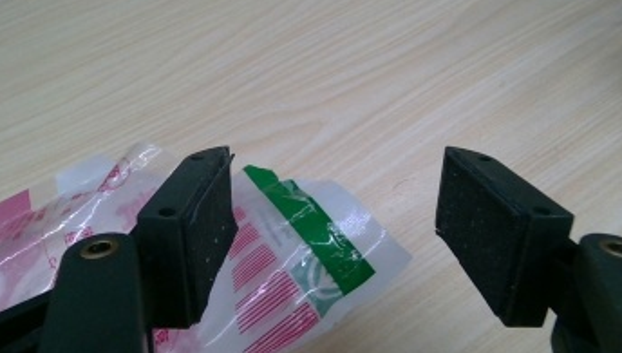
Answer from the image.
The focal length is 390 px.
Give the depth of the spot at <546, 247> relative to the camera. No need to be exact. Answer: 7 cm.
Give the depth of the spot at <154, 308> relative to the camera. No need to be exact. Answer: 8 cm.
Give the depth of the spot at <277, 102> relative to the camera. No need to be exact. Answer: 24 cm.
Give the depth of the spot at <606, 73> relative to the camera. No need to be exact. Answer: 22 cm.
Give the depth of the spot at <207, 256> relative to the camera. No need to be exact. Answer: 8 cm.
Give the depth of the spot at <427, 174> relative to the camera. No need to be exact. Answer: 20 cm.
